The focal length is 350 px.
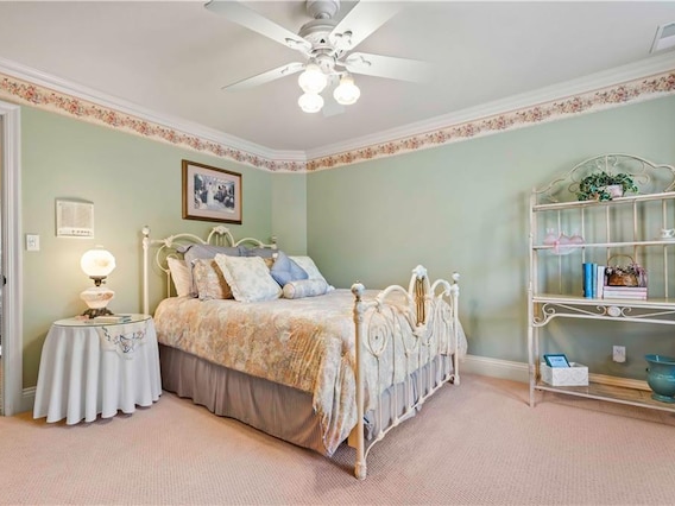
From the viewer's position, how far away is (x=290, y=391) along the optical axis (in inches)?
82.8

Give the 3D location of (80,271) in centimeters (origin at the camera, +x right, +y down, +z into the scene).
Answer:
(-210, 15, 279)

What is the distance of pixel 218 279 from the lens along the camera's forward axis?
2.93 meters

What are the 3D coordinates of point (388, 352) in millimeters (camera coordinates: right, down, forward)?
(285, 568, 2036)

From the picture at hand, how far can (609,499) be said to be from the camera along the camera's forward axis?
5.40 ft

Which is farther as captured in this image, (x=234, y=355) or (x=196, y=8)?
(x=234, y=355)

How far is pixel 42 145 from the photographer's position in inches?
102

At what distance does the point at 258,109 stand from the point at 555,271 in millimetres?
3002

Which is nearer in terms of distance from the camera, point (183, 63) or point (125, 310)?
point (183, 63)

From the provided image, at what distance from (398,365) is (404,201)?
2.18 metres

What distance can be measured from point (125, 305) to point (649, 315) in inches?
162

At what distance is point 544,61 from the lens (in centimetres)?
264

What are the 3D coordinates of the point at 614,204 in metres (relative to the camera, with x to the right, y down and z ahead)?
(2.15, -0.37, 2.84)

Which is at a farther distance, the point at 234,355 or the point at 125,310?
the point at 125,310

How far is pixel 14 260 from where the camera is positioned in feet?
8.01

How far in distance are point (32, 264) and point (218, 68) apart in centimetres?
200

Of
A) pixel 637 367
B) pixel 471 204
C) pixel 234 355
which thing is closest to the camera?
pixel 234 355

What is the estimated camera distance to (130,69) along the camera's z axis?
2535mm

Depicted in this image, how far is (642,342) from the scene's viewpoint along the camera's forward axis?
2.78 metres

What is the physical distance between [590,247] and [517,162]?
937 millimetres

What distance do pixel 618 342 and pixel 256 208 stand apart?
148 inches

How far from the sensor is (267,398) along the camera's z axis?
222cm

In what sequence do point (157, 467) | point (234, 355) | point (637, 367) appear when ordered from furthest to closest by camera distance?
point (637, 367)
point (234, 355)
point (157, 467)
